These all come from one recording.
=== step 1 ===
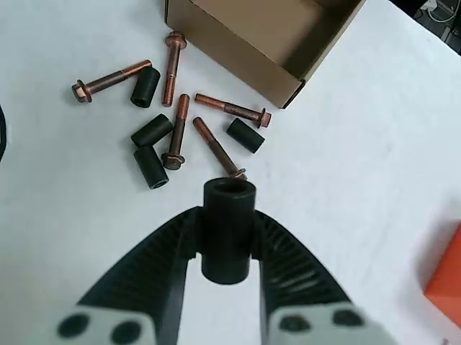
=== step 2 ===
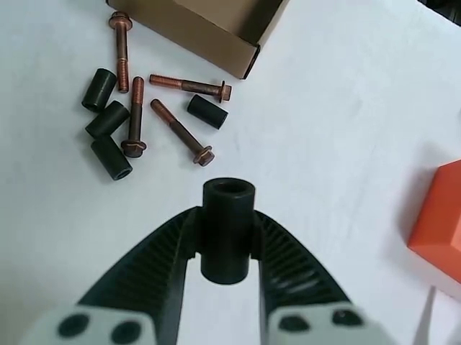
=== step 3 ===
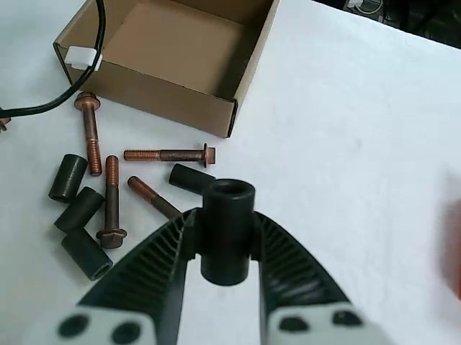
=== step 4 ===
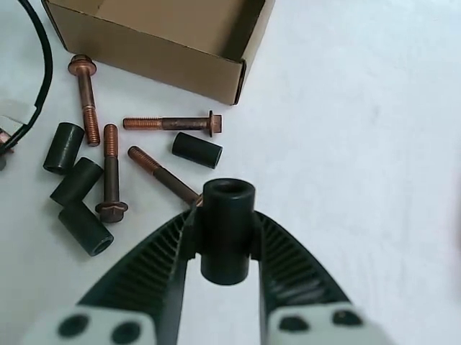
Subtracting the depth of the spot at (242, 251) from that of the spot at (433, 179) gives fourteen centimetres.
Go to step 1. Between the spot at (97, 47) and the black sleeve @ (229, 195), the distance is twenty-six centimetres.
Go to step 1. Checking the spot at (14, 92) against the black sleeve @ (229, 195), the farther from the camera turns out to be the spot at (14, 92).
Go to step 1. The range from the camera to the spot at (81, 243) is twenty-six centimetres.
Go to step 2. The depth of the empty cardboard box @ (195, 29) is twenty-nine centimetres.
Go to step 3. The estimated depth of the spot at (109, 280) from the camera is nine centimetres.
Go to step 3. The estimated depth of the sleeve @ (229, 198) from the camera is twelve centimetres.
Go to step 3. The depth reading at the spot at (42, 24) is thirty-three centimetres.
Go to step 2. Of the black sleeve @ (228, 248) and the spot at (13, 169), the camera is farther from the spot at (13, 169).
